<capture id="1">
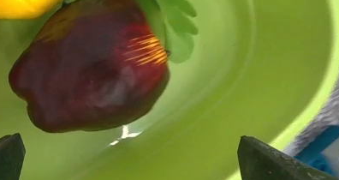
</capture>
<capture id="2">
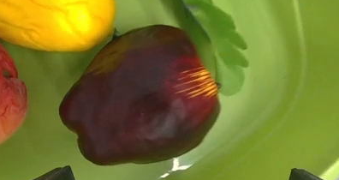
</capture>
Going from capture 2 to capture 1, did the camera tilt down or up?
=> down
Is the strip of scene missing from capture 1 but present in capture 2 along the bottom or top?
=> top
